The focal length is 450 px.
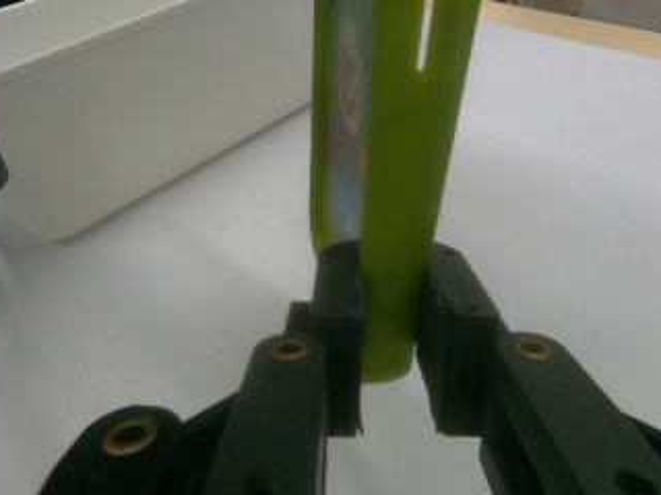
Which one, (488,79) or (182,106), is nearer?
(182,106)

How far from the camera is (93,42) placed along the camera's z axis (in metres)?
0.214

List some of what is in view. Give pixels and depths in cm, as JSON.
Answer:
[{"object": "white bin", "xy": [116, 114], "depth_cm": 23.8}, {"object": "case", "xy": [395, 155], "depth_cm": 7.2}]

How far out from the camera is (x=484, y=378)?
74mm

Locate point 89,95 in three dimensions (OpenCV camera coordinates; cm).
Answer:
(-11.9, -7.5, 22.5)

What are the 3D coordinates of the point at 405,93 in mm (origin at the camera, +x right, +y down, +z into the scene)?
(11, -23, 67)

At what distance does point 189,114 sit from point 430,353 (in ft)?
0.755

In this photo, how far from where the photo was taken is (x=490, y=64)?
34.0 centimetres

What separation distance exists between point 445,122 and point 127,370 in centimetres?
18.2

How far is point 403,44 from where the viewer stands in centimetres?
6.3

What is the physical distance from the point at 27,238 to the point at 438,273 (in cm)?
27.3

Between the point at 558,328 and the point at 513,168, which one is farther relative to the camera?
the point at 513,168

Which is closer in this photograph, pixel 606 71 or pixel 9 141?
pixel 9 141

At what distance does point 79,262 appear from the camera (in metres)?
0.249

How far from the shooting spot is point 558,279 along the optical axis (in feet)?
0.655

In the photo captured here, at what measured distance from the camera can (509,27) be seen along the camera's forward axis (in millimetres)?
381

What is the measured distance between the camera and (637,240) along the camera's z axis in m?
0.208

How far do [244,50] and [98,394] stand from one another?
200mm
